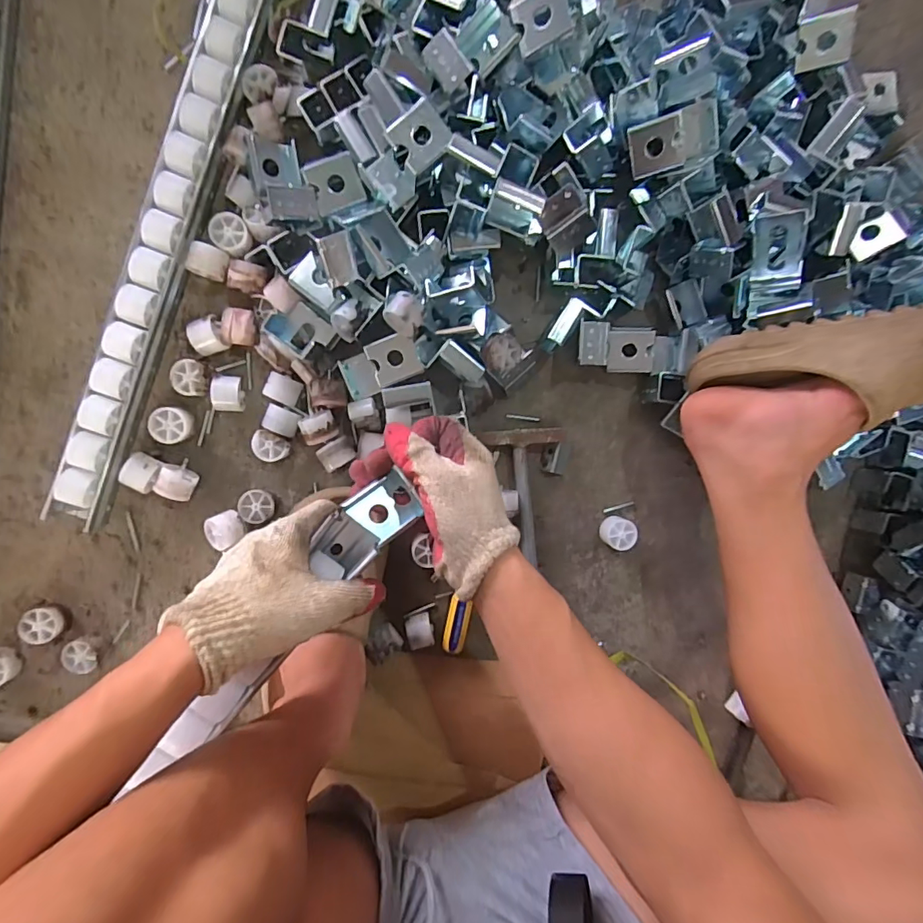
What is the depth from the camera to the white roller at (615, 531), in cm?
56.6
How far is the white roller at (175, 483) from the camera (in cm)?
49.9
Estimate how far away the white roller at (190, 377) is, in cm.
49.4
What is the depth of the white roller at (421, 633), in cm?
53.7
